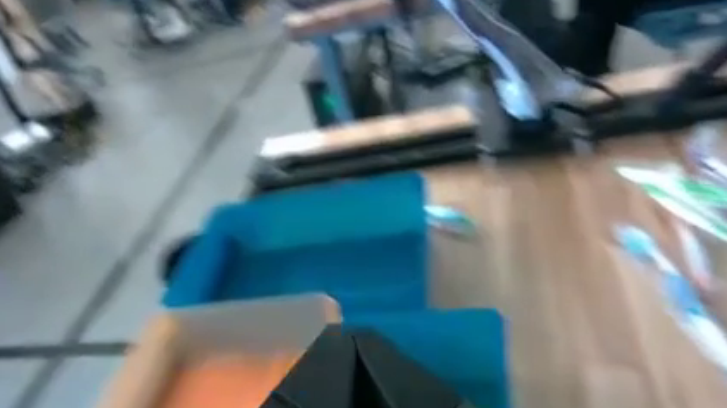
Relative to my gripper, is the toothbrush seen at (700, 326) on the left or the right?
Right.
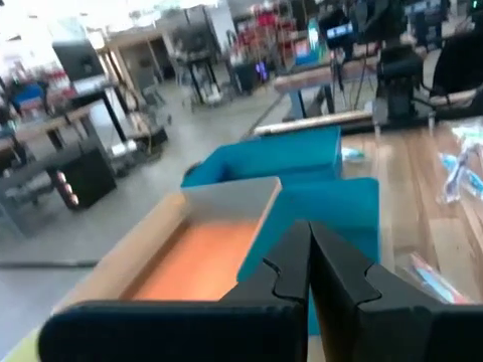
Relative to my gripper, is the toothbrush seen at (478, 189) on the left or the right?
Right.
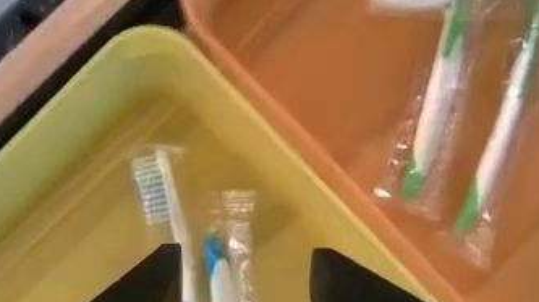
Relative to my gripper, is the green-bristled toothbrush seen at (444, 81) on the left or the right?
Right.
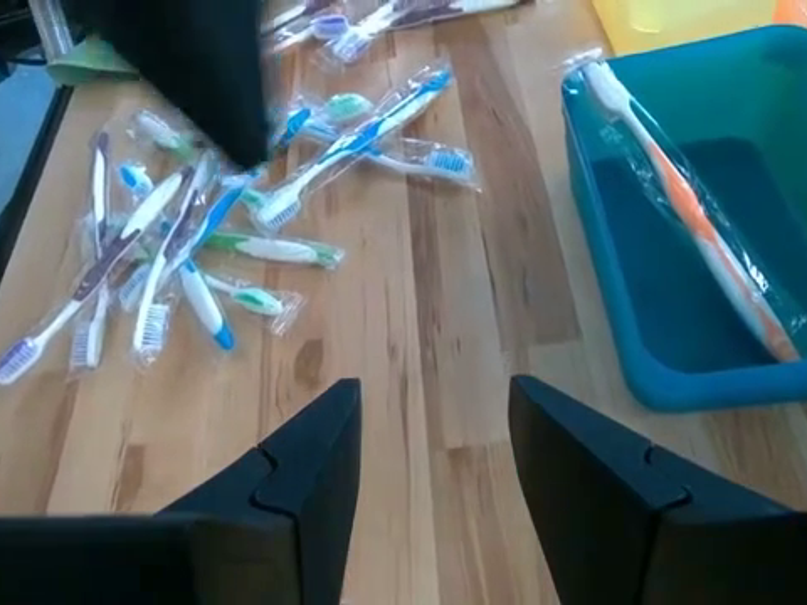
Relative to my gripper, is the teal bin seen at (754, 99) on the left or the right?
Right.
